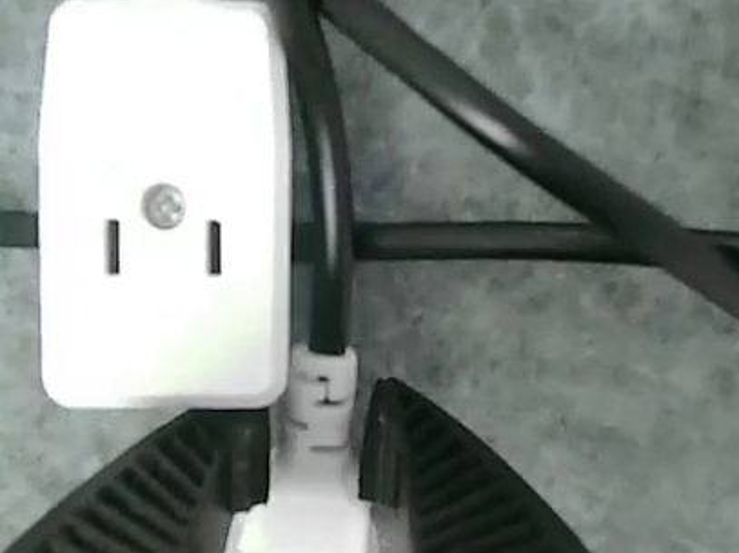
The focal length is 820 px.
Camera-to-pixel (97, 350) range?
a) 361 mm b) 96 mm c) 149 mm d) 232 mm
b
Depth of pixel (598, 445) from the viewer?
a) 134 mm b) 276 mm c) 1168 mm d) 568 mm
a
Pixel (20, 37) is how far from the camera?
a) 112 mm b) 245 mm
a
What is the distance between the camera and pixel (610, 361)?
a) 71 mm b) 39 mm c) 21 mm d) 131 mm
d
